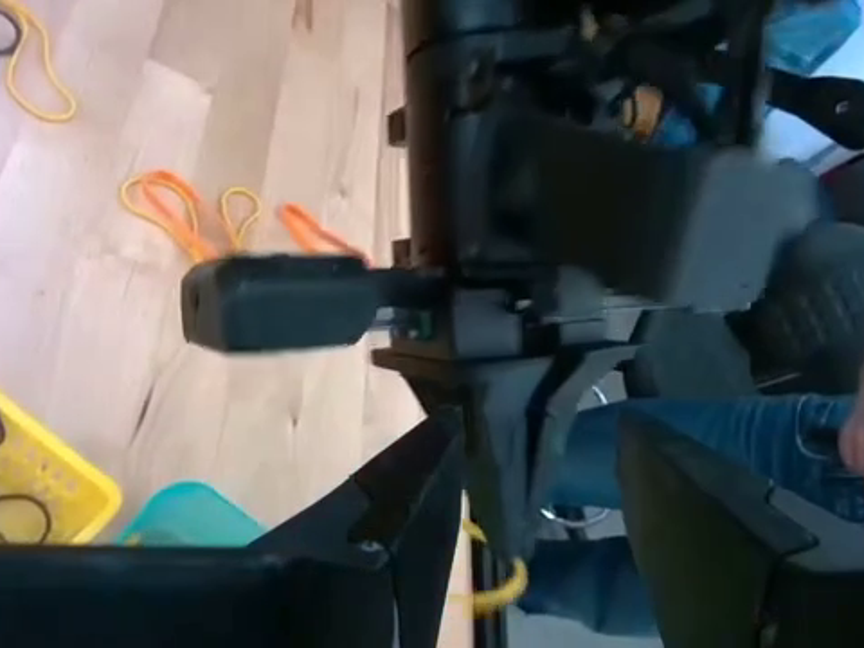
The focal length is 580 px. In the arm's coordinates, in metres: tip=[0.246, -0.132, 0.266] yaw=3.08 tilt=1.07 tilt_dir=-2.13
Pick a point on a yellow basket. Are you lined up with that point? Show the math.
Yellow basket: pixel (36, 468)
Where the gripper would land if lowered vertically: (131, 582)
Error right in the image ≈ -0.058 m
Error up in the image ≈ 0.040 m
Image right, in the arm's axes = (cos(yaw), sin(yaw)) = (cos(3.08), sin(3.08)) = (-0.998, 0.062)
Image up, in the arm's axes = (-sin(yaw), cos(yaw)) = (-0.062, -0.998)
Move = error right × image right + error up × image up = -0.058 × (-0.998, 0.062) + 0.040 × (-0.062, -0.998) = (0.055, -0.044) m
Target = tip + move = (0.246, -0.132) + (0.055, -0.044) = (0.301, -0.176) m
Distance to move = √(0.055² + (-0.044)²) = 0.070 m
Lined up (within 0.02 m)? 0.070 ≥ 0.02, so no
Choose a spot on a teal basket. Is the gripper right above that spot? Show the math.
Teal basket: pixel (188, 519)
Where the gripper would land if lowered vertically: (131, 582)
Error right in the image ≈ 0.009 m
Error up in the image ≈ 0.027 m
Image right, in the arm's axes = (cos(yaw), sin(yaw)) = (cos(3.08), sin(3.08)) = (-0.998, 0.062)
Image up, in the arm's axes = (-sin(yaw), cos(yaw)) = (-0.062, -0.998)
Move = error right × image right + error up × image up = 0.009 × (-0.998, 0.062) + 0.027 × (-0.062, -0.998) = (-0.011, -0.026) m
Target = tip + move = (0.246, -0.132) + (-0.011, -0.026) = (0.235, -0.158) m
Distance to move = √((-0.011)² + (-0.026)²) = 0.028 m
Lined up (within 0.02 m)? 0.028 ≥ 0.02, so no
